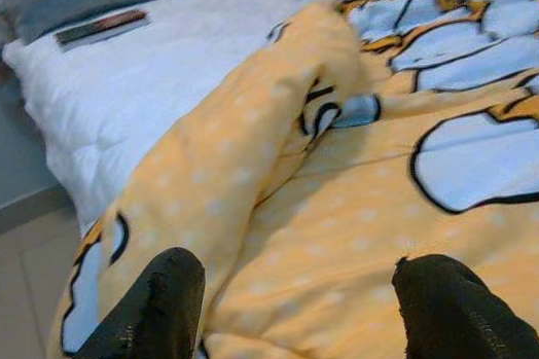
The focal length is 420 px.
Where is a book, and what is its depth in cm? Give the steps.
Pixel: (113, 25)
Edge pixels: (58, 43), (146, 15)
Size in the image = sqrt((146 - 58)**2 + (43 - 15)**2) = 92 px
True size ~ 19.9 cm
Distance = focal length * true size / size in the image = 420 * 19.9 / 92 = 90.8 cm
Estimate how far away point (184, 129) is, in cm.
30.8
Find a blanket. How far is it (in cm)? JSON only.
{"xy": [406, 127], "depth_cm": 35.0}
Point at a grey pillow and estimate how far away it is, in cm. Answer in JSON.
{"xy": [34, 14], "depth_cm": 102.0}
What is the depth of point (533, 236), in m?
0.237
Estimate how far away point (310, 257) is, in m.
0.260
